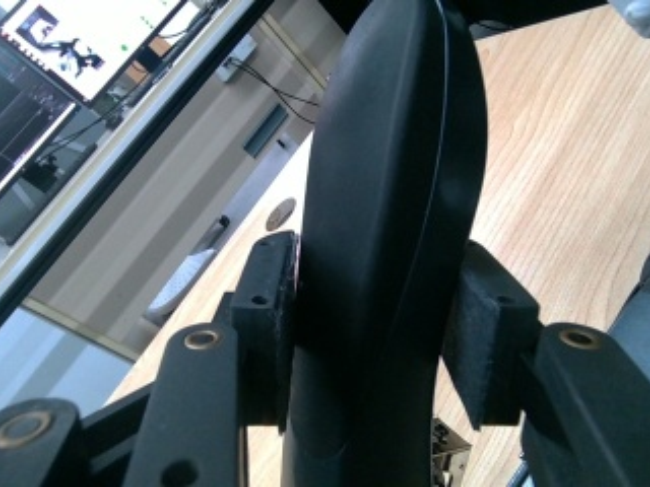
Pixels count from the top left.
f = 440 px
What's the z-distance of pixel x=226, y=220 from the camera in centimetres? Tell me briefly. Estimated at 222.1 cm.
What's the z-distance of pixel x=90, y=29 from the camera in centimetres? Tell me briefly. Estimated at 158.6 cm.
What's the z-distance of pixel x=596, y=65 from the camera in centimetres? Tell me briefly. Estimated at 31.7 cm.
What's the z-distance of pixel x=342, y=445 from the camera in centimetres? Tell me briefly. Estimated at 8.2 cm.
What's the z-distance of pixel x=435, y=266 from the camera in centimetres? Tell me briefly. Estimated at 7.9 cm.
